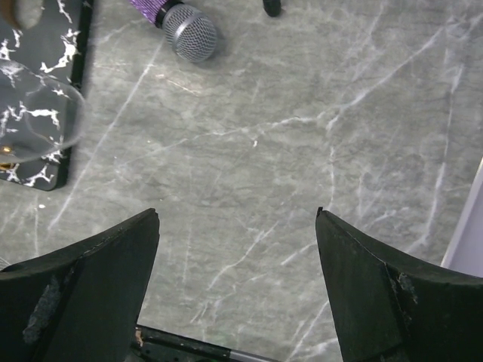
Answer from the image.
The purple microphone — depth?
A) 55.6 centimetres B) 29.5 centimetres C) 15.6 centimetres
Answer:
B
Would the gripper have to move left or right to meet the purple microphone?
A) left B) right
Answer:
A
